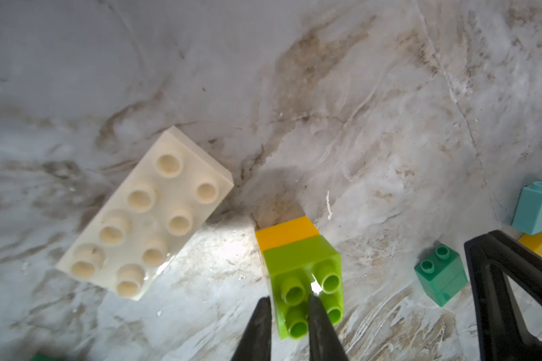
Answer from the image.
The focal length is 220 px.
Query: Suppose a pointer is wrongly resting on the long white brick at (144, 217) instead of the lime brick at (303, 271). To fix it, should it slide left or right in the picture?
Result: right
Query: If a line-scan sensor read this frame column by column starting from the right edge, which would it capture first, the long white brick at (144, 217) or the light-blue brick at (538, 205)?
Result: the light-blue brick
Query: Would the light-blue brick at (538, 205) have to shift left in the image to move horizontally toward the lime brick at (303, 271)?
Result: yes
